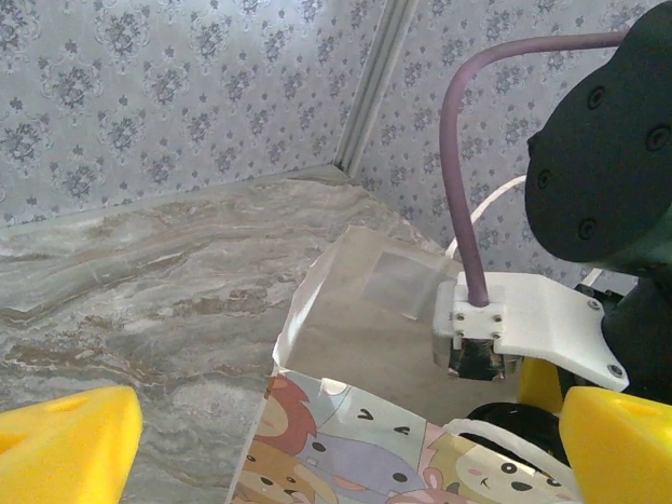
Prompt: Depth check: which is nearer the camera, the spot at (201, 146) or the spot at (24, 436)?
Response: spot at (24, 436)

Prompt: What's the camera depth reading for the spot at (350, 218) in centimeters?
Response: 77.1

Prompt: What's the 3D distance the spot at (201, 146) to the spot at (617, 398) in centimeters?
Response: 68.7

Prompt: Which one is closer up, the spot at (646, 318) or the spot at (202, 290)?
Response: spot at (646, 318)

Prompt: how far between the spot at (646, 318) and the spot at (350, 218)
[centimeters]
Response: 62.2

